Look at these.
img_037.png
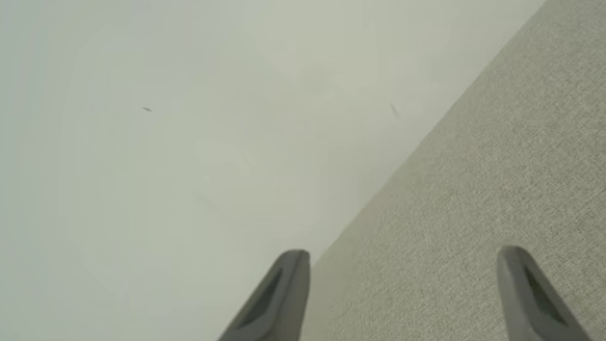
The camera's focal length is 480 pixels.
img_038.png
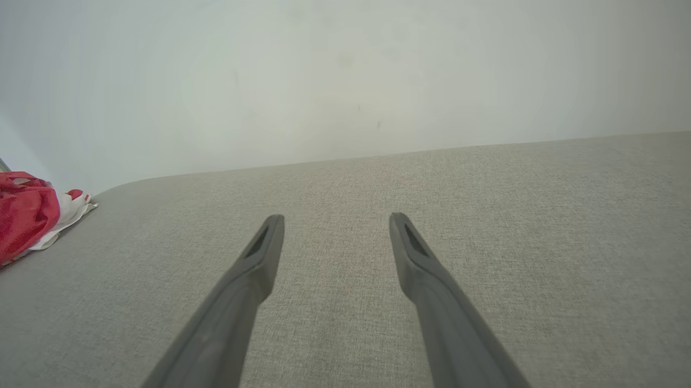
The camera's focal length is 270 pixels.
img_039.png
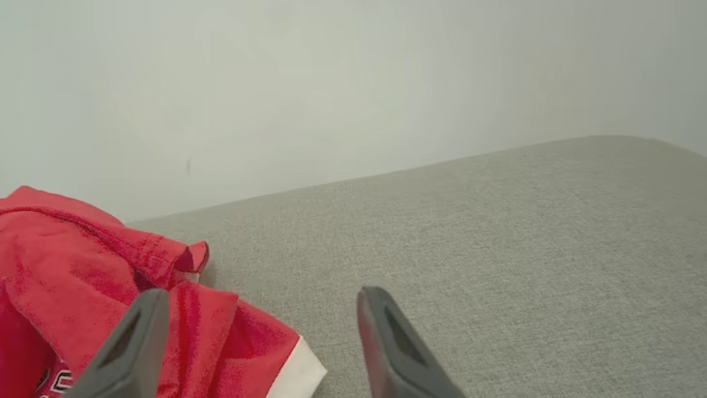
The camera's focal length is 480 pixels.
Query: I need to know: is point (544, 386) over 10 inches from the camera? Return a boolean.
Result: false
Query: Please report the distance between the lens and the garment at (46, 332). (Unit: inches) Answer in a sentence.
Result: That's 6.2 inches.
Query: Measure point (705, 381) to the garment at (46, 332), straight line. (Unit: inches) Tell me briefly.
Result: Straight line: 10.6 inches.
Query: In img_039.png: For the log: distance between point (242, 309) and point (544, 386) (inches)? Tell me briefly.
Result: Roughly 5.4 inches.
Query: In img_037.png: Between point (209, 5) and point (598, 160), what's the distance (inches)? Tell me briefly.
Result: Best guess: 19.8 inches.
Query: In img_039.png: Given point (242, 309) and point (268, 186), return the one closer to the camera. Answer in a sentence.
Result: It's point (242, 309).
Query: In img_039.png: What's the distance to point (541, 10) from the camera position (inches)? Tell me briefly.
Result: Close to 24.1 inches.
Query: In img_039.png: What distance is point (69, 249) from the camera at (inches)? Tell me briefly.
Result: Maybe 7.1 inches.
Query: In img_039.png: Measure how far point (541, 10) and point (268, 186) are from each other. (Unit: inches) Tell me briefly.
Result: Around 14.6 inches, point to point.
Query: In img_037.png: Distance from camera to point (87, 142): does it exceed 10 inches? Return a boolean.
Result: true
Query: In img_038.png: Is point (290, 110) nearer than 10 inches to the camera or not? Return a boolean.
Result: false
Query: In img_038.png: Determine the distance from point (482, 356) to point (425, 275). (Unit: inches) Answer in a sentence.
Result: It's about 1.1 inches.
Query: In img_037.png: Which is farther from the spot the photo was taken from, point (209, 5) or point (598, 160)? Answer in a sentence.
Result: I think point (209, 5).
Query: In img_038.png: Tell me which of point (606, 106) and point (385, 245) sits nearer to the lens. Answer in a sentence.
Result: Point (385, 245) is in front.
